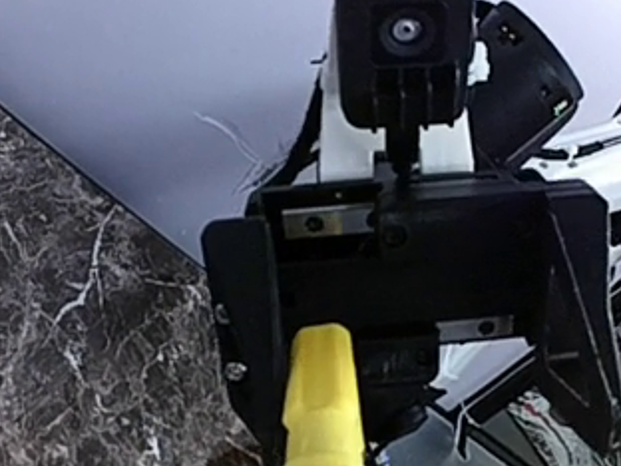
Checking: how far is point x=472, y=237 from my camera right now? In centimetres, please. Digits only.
20.8
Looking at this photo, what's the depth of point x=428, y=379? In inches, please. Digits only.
8.9
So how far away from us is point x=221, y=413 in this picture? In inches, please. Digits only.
22.9
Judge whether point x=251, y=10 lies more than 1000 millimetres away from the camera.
No.
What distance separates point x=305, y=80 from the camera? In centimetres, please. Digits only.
69.4
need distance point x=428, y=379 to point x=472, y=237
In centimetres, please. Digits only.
5.3
